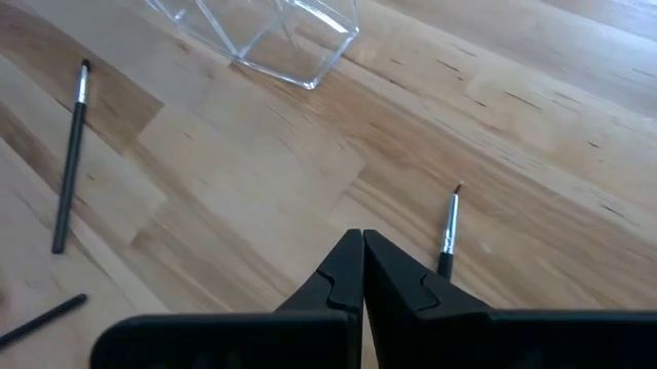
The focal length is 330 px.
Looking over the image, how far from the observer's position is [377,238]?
0.321 ft

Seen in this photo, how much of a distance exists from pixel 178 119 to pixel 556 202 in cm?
22.2

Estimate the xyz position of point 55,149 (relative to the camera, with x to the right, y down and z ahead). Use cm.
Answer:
(-19.1, -2.5, 22.5)

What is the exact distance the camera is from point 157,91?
0.739 ft

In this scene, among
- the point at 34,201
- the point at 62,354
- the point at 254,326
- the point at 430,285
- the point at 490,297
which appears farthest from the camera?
the point at 34,201

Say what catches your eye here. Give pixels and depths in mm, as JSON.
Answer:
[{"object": "small red-tipped liner", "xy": [449, 235], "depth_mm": 162}]

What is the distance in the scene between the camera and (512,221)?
160 millimetres

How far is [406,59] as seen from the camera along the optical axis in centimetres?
19.9

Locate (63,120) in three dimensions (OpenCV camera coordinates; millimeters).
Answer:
(-192, -46, 232)

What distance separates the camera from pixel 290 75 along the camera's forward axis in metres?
0.210

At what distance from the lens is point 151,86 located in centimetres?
22.8

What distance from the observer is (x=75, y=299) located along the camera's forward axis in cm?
18.6

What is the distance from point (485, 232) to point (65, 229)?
241 mm

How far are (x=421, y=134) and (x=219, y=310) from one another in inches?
5.59

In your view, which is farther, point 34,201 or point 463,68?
point 34,201

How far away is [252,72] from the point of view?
21.6 cm

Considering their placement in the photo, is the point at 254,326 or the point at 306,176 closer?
the point at 254,326

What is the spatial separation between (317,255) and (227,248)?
0.051m
